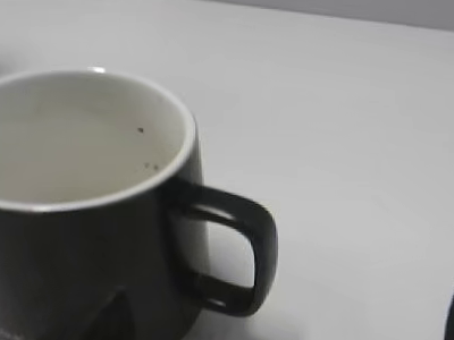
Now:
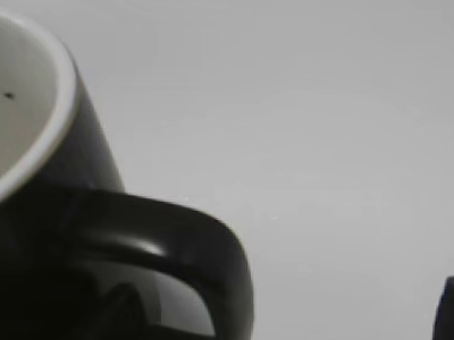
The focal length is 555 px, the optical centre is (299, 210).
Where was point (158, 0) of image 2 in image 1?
[215, 69]
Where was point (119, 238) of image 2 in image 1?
[211, 209]
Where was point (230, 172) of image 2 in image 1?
[260, 196]
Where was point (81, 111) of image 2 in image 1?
[194, 141]
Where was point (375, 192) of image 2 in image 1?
[362, 219]
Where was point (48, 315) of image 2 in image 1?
[164, 250]
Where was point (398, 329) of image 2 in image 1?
[367, 309]
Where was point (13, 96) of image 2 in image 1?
[142, 130]
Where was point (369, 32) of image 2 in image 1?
[371, 106]
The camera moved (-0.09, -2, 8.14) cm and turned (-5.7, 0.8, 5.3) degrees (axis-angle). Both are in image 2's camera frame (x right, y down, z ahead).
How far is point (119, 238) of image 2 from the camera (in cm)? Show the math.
Same point in image 1: (211, 209)
Lens distortion: small
With the camera's turn undone = (211, 209) rotated by (5.7, -0.8, -5.3) degrees = (200, 162)
Parallax in x = 200 − 119 = 81 px
Pixels from centre = 200 − 299 = -99 px
Depth = (focal length × move right − pixels from centre × move ahead) ÷ parallax = (555 × (-0.09) − (-99) × 8.14) ÷ 81 = (-49.95 − (-805.86)) ÷ 81 = 755.91 ÷ 81 = 9.3 cm
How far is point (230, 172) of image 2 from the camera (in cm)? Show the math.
Same point in image 1: (260, 196)
Lens distortion: small
With the camera's turn undone = (260, 196) rotated by (5.7, -0.8, -5.3) degrees = (248, 145)
Parallax in y = 145 − 172 = -27 px
Pixels from centre = 145 − 210 = -65 px
Depth = (focal length × move down − pixels from centre × move ahead) ÷ parallax = (555 × (-2) − (-65) × 8.14) ÷ (-27) = (-1110 − (-529.1)) ÷ (-27) = -580.9 ÷ (-27) = 21.5 cm
